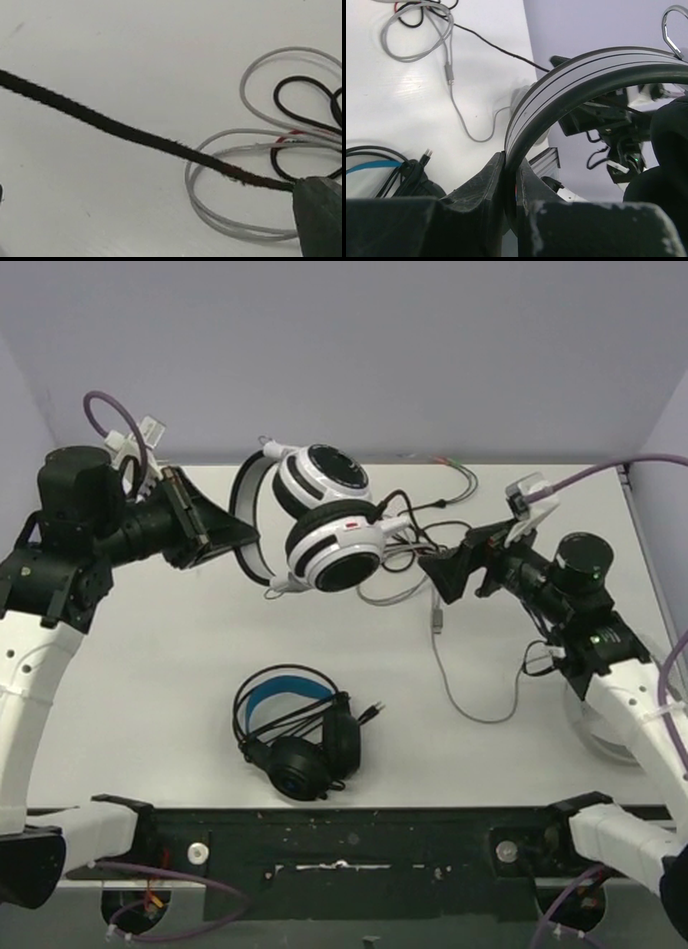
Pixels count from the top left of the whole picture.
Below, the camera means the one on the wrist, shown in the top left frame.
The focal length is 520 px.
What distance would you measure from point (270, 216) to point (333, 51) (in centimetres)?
18.8

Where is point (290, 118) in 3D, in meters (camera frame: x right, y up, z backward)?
(0.110, 0.010, -0.480)

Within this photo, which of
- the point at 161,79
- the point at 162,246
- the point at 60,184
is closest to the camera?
the point at 162,246

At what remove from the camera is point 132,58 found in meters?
0.552

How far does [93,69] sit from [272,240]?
0.858ft

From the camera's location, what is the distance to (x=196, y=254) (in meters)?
0.422

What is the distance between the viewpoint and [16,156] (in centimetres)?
50.4

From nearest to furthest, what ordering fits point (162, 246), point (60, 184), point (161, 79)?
point (162, 246) → point (60, 184) → point (161, 79)

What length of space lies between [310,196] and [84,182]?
1.174 ft

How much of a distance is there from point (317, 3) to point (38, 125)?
1.045ft

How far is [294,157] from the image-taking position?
0.457 metres

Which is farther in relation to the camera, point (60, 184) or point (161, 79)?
point (161, 79)

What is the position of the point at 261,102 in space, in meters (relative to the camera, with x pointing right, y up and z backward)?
(0.085, 0.025, -0.495)

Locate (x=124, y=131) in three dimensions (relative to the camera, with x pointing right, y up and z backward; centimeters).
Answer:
(-4.6, -0.3, -50.0)

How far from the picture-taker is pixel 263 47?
0.532m

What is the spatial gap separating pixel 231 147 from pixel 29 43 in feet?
0.891

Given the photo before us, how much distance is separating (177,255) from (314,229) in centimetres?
30.1

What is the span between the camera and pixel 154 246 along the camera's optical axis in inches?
16.96

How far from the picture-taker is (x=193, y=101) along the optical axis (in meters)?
0.508

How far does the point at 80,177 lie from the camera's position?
0.480 metres

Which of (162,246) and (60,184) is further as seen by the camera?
(60,184)

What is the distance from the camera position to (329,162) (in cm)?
45.0
